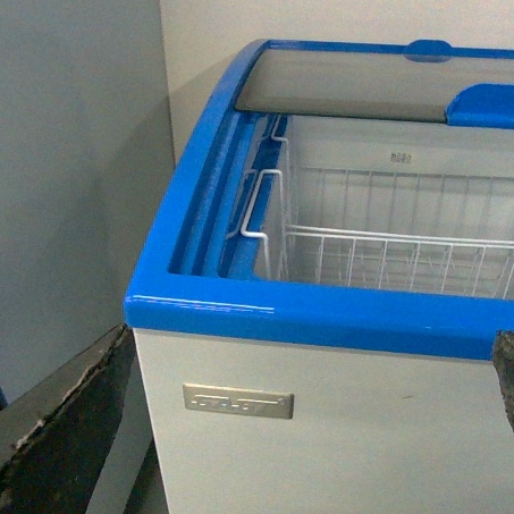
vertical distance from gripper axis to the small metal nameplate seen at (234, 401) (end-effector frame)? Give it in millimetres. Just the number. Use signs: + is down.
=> +157
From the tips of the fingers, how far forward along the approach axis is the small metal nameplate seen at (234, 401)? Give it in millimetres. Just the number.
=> 122
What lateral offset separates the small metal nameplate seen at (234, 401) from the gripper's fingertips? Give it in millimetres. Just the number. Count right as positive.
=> -33
